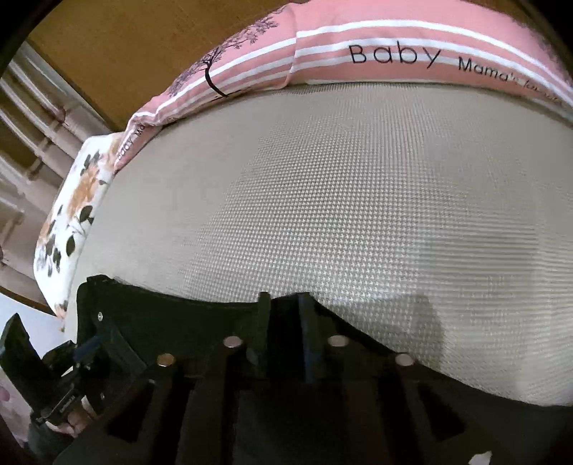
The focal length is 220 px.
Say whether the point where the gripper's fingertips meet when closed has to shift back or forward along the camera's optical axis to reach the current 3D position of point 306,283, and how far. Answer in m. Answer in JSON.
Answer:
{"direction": "forward", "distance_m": 0.031}

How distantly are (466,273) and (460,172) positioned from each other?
0.281 feet

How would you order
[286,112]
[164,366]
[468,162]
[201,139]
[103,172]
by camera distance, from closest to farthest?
[164,366] → [468,162] → [286,112] → [201,139] → [103,172]

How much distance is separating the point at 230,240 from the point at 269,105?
0.691 ft

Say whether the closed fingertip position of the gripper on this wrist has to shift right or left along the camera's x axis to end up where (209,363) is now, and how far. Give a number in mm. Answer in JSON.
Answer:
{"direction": "left", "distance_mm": 29}

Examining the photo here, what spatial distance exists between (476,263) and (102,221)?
713mm

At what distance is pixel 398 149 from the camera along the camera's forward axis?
16.7cm

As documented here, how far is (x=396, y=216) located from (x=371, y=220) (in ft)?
0.064

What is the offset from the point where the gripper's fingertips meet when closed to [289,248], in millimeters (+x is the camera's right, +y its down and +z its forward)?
(2, -33, 48)

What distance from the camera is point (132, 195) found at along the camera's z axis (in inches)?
15.08

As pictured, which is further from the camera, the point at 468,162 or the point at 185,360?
the point at 468,162

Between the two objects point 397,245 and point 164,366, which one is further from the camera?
point 397,245

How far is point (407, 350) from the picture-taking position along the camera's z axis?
0.371ft

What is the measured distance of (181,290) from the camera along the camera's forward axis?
213 millimetres

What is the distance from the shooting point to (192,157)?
31.0cm

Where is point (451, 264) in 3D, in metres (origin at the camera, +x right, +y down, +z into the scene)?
(0.113, 0.014, 0.119)

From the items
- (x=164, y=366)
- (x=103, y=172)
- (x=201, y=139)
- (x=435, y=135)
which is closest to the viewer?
(x=164, y=366)

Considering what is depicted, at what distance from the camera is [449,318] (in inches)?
4.25

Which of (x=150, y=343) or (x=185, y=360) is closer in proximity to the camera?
(x=185, y=360)

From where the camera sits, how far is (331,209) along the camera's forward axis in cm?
17.4

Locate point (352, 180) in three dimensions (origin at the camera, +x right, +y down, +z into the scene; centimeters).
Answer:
(5.7, -5.3, 17.6)

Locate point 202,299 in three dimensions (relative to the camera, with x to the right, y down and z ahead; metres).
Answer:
(-0.079, 0.053, 0.196)

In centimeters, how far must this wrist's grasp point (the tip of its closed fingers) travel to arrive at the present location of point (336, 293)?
3.9

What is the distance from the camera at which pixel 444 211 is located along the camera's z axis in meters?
0.133

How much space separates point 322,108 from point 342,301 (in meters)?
0.218

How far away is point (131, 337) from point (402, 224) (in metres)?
0.275

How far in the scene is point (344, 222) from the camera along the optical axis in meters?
0.165
